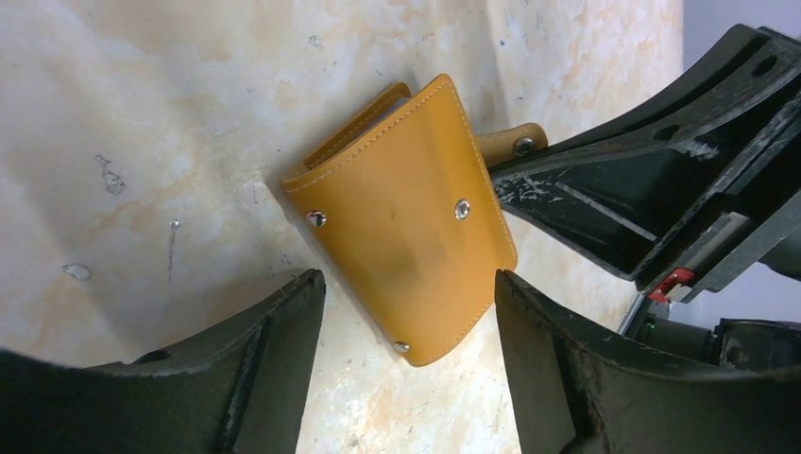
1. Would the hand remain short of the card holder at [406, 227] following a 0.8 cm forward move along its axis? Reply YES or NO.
YES.
